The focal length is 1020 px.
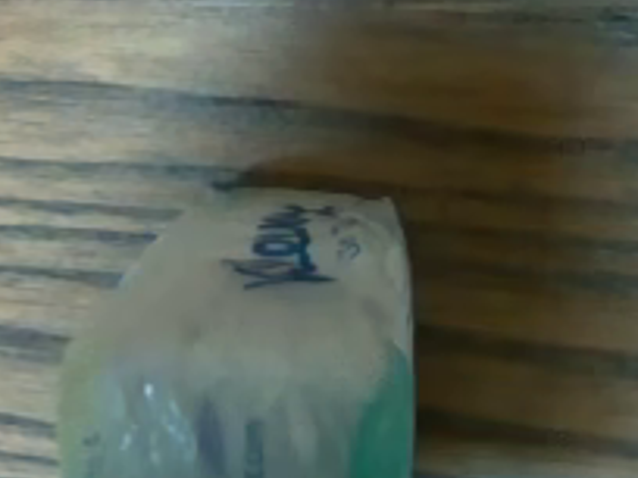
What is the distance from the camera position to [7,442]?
0.412ft

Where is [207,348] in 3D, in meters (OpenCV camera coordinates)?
(-0.008, 0.007, 0.070)

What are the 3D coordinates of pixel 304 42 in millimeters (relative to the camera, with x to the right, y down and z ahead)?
(-2, -22, 110)

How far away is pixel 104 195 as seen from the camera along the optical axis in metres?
0.12

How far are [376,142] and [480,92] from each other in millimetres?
12

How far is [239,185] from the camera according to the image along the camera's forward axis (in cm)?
11.4

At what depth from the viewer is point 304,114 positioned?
0.11 meters

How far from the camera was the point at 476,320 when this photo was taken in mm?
113

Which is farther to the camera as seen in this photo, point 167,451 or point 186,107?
point 186,107

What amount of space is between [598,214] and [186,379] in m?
0.06

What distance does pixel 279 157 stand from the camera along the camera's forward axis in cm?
11.3

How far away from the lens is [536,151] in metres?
0.11

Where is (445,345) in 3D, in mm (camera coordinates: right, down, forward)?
(14, 12, 114)

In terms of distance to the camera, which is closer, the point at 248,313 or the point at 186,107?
the point at 248,313

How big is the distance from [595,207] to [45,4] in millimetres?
65

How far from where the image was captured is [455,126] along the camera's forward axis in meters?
0.11

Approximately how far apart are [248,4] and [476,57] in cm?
2.5

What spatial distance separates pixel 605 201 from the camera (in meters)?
0.11

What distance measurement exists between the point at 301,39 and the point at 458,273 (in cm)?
3.1
